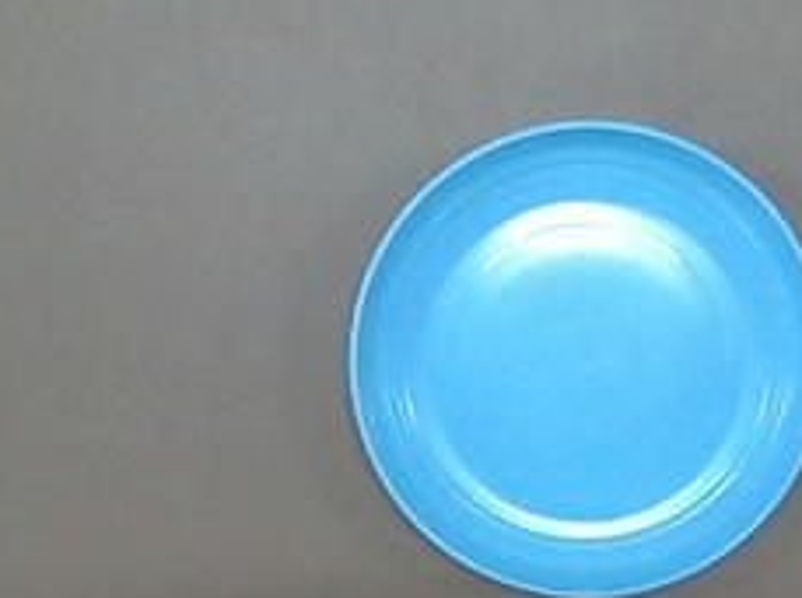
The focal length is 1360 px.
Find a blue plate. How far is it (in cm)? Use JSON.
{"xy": [586, 340], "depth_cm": 57.8}
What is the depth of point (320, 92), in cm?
57.1
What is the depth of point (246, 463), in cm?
59.2
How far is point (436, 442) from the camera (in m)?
0.58
